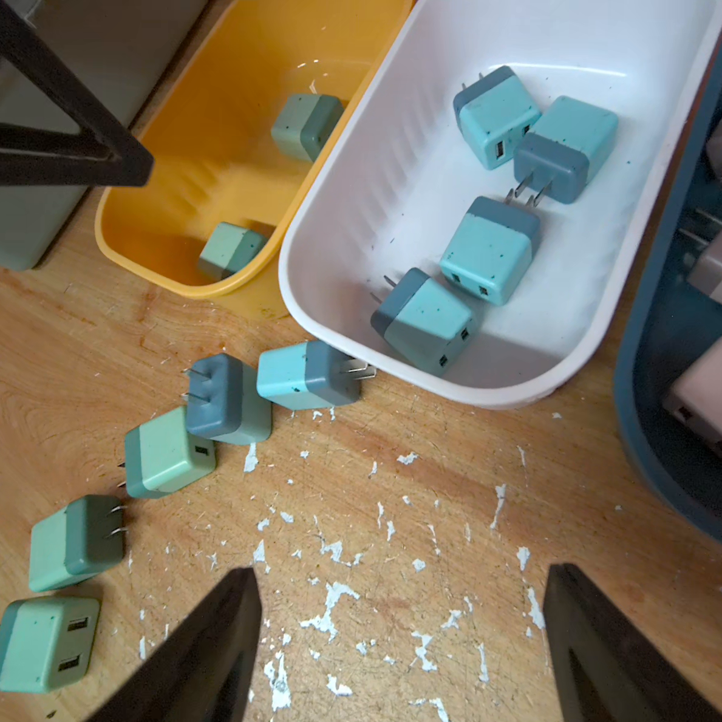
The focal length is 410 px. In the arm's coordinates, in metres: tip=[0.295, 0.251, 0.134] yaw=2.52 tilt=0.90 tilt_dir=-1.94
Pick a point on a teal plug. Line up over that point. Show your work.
Teal plug: pixel (496, 112)
Spot straight below the gripper: (475, 563)
Offset right in the image ≈ 0.033 m
Offset up in the image ≈ 0.234 m
Image right, in the arm's axes = (cos(yaw), sin(yaw)) = (cos(2.52), sin(2.52)) = (-0.813, 0.582)
Image up, in the arm's axes = (-sin(yaw), cos(yaw)) = (-0.582, -0.813)
Move = offset right * image right + offset up * image up = 0.033 * (-0.813, 0.582) + 0.234 * (-0.582, -0.813) = (-0.163, -0.171) m
Goal = tip + move = (0.295, 0.251) + (-0.163, -0.171) = (0.132, 0.080) m
Length of the move = sqrt((-0.163)^2 + (-0.171)^2) = 0.236 m
Lined up already (within 0.02 m)? 0.236 >= 0.02, so no
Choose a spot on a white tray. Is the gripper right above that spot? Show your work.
White tray: pixel (622, 54)
Spot straight below the gripper: (475, 563)
Offset right in the image ≈ 0.112 m
Offset up in the image ≈ 0.270 m
Image right, in the arm's axes = (cos(yaw), sin(yaw)) = (cos(2.52), sin(2.52)) = (-0.813, 0.582)
Image up, in the arm's axes = (-sin(yaw), cos(yaw)) = (-0.582, -0.813)
Move = offset right * image right + offset up * image up = 0.112 * (-0.813, 0.582) + 0.270 * (-0.582, -0.813) = (-0.248, -0.154) m
Goal = tip + move = (0.295, 0.251) + (-0.248, -0.154) = (0.047, 0.097) m
Length of the move = sqrt((-0.248)^2 + (-0.154)^2) = 0.292 m
Lined up (within 0.02 m)? 0.292 >= 0.02, so no
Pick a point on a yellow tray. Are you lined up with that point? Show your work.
Yellow tray: pixel (277, 49)
Spot straight below the gripper: (475, 563)
Offset right in the image ≈ -0.141 m
Offset up in the image ≈ 0.372 m
Image right, in the arm's axes = (cos(yaw), sin(yaw)) = (cos(2.52), sin(2.52)) = (-0.813, 0.582)
Image up, in the arm's axes = (-sin(yaw), cos(yaw)) = (-0.582, -0.813)
Move = offset right * image right + offset up * image up = -0.141 * (-0.813, 0.582) + 0.372 * (-0.582, -0.813) = (-0.102, -0.384) m
Goal = tip + move = (0.295, 0.251) + (-0.102, -0.384) = (0.193, -0.133) m
Length of the move = sqrt((-0.102)^2 + (-0.384)^2) = 0.397 m
Lined up (within 0.02 m)? 0.397 >= 0.02, so no
